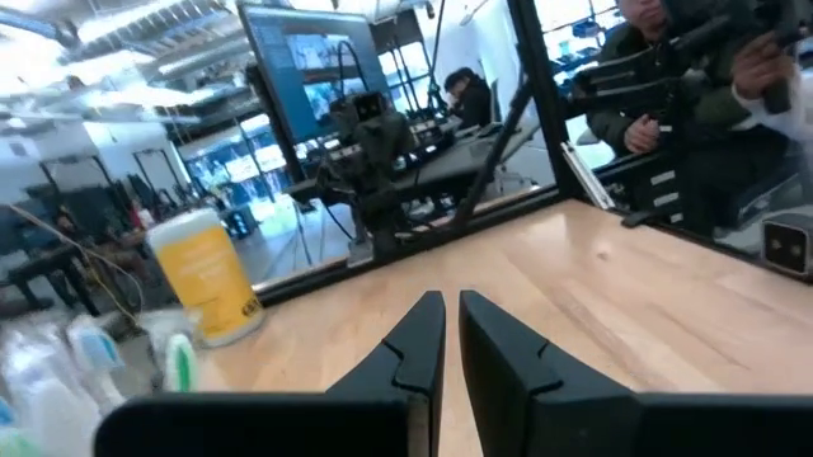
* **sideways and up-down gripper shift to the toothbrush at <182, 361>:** left: 12.1 cm and down: 7.2 cm
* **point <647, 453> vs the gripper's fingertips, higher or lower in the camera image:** lower
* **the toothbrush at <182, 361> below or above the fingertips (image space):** below
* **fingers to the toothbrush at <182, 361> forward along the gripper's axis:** 6.9 cm
